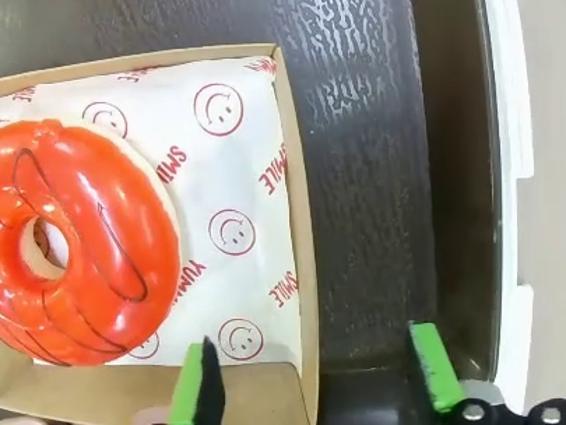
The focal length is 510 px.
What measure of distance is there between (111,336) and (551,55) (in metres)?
0.396

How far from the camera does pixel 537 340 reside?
1.481 feet

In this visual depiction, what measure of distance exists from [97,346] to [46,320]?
0.020 m

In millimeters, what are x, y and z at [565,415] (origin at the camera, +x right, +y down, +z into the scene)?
(61, 44, 92)

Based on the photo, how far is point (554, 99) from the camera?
0.385 m

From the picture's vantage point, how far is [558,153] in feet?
1.303

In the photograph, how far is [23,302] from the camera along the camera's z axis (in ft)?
0.528

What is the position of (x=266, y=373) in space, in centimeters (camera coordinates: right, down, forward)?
(-0.6, 6.4, 19.4)

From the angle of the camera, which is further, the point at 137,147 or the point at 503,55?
the point at 503,55

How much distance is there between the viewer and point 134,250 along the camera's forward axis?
150 millimetres

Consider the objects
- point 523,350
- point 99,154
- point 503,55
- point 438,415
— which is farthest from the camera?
point 523,350

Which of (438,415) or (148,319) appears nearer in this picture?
(438,415)

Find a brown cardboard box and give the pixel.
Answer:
(90, 392)

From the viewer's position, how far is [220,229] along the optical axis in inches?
6.80

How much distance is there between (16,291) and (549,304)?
45.3 centimetres

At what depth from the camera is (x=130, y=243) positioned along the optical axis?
0.149 m

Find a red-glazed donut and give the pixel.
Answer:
(60,238)

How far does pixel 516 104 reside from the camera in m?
0.364

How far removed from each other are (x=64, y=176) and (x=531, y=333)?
45.5 centimetres
